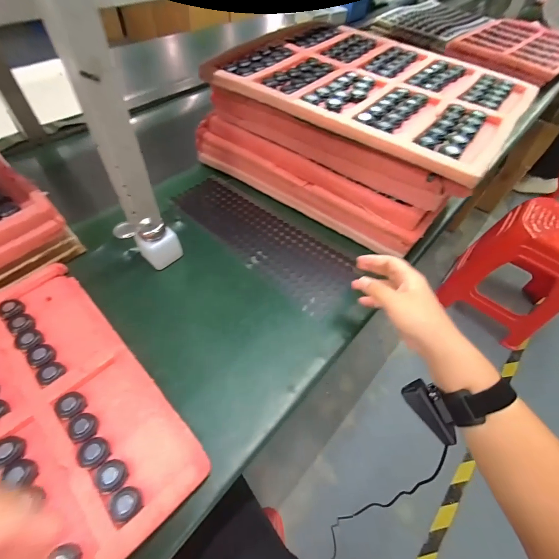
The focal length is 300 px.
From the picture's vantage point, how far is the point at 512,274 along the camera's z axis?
5.150 ft

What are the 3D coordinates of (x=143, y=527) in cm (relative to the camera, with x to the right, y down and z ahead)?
(-13.2, 24.1, 29.6)

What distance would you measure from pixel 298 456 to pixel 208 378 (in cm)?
79.8

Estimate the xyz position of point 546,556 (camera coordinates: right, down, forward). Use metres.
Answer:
(0.228, 0.237, 0.260)

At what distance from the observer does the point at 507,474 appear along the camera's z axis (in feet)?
0.955

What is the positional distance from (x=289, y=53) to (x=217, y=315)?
513 mm

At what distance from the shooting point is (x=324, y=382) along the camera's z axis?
111.3 cm

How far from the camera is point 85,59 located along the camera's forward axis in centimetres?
31.4

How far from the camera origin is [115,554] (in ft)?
0.926

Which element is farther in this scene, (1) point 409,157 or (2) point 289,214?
(2) point 289,214

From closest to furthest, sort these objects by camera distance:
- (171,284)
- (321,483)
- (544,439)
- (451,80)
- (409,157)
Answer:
1. (544,439)
2. (409,157)
3. (171,284)
4. (451,80)
5. (321,483)

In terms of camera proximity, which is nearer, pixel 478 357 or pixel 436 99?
pixel 478 357

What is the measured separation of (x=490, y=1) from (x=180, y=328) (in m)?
2.830

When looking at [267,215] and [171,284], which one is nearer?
[171,284]

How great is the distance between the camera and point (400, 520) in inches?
36.36

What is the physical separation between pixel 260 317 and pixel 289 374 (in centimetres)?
9.6

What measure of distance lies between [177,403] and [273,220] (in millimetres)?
362

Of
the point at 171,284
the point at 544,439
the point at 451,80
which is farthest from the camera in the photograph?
the point at 451,80

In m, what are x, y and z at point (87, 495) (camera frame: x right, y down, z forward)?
(-0.194, 0.219, 0.308)

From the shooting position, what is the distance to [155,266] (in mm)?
503

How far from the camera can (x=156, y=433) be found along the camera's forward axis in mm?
352

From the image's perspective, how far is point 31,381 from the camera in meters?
0.370

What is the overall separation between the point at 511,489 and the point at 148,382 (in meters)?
0.405
